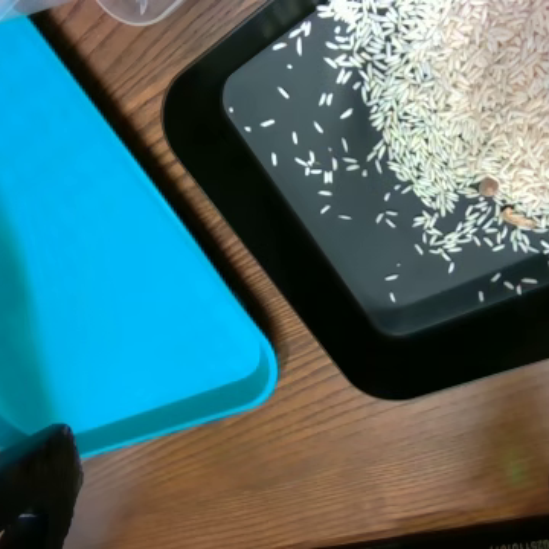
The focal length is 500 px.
(1) How far forward, along the gripper's axis, is the teal tray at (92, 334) from the tips of the jaws?
Solution: 219 mm
